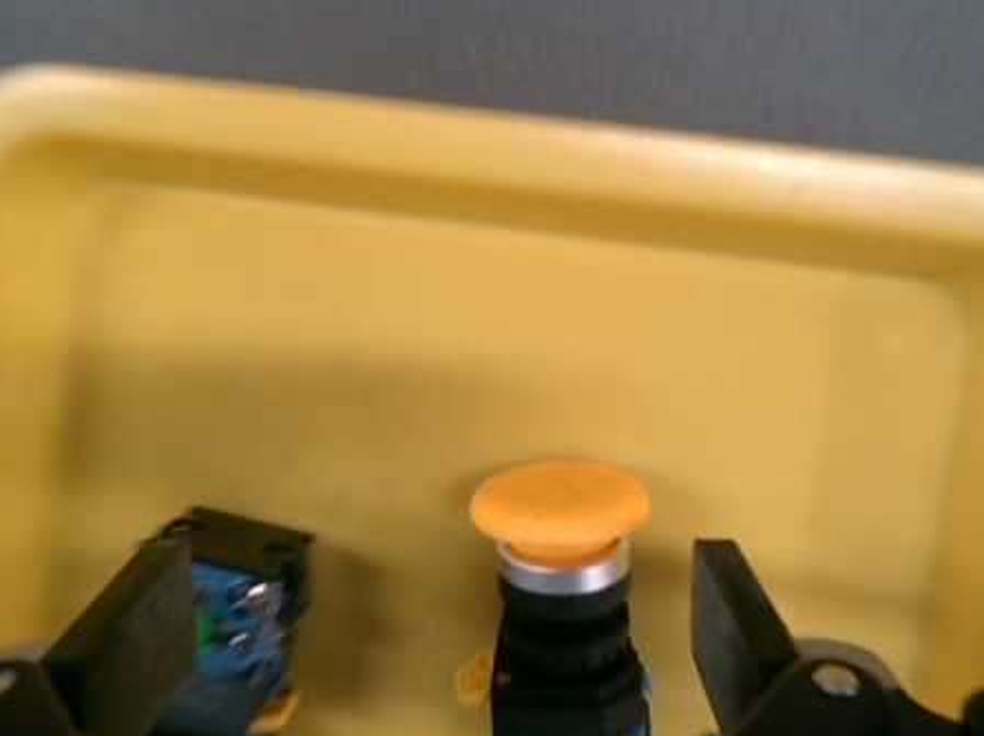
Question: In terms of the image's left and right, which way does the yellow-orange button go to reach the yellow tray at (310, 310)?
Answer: Left.

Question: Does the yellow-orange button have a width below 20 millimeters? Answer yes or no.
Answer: No.

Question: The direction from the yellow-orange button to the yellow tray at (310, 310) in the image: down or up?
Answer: Up.

